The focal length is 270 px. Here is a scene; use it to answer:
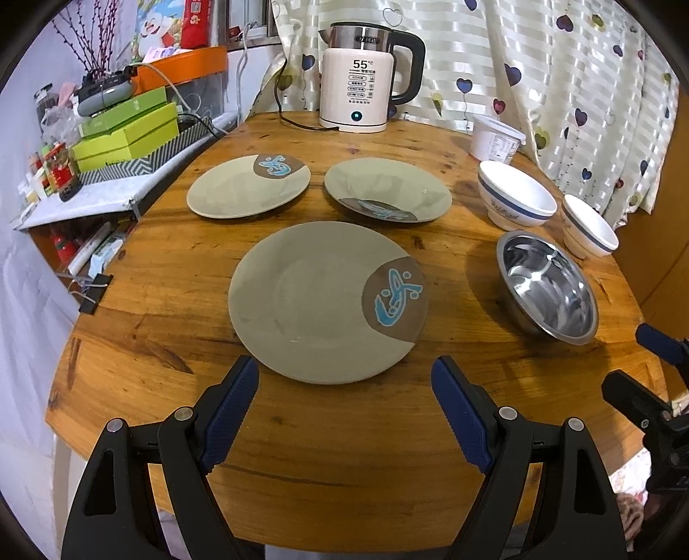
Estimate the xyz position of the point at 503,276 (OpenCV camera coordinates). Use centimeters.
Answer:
(12.5, -1.0, 17.8)

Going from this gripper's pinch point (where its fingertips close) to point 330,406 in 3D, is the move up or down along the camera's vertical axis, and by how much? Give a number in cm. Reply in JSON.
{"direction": "down", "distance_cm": 3.8}

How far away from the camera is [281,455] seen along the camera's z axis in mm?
131

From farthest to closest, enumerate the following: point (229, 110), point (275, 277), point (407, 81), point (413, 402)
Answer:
point (229, 110) → point (407, 81) → point (275, 277) → point (413, 402)

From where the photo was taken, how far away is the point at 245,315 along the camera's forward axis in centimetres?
17.6

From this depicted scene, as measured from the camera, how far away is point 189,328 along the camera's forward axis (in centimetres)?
17.8

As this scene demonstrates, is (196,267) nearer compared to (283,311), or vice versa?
(283,311)

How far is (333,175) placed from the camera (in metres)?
0.292

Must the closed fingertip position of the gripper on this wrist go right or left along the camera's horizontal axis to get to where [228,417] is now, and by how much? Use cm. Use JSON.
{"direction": "left", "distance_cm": 3.9}

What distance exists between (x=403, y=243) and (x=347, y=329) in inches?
4.44

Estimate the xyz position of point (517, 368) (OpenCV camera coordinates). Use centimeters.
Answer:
(14.0, 6.4, 17.1)

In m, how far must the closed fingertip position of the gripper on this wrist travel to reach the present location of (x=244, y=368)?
0.051

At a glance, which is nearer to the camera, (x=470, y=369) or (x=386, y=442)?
(x=386, y=442)

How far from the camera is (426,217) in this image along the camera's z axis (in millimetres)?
250

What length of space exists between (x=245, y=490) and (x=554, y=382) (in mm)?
246

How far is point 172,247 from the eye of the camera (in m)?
0.231

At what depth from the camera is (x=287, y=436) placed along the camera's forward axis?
139mm

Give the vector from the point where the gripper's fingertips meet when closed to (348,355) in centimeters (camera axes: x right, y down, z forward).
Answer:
(0.4, 0.8, 3.8)

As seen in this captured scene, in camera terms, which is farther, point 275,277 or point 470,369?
point 275,277

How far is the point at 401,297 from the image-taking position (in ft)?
0.646

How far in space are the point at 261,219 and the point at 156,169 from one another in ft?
0.994

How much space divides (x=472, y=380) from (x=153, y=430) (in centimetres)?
18.9

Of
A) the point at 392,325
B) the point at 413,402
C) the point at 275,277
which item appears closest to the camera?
the point at 413,402

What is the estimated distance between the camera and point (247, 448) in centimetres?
13.1

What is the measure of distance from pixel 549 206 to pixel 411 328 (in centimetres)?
25.1

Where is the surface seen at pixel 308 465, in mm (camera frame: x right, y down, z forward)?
(-20, 102, 129)

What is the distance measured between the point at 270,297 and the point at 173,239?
14.7cm
